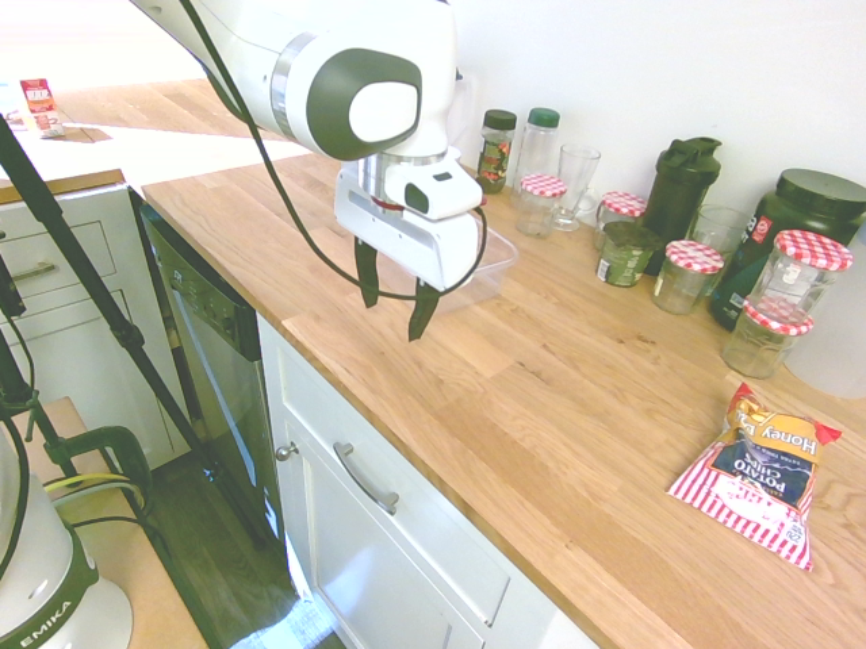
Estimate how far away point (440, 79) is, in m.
0.454
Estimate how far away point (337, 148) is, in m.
0.408
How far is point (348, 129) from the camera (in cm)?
39.6
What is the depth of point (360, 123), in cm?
39.8
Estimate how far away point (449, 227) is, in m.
0.489
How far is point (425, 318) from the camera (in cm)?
59.5
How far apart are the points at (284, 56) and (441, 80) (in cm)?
13.4
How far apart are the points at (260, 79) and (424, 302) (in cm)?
26.2
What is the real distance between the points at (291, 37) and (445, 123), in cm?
15.6
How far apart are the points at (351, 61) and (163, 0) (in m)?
0.137
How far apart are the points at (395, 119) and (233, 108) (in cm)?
15.5
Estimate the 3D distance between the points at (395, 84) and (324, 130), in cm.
6.6
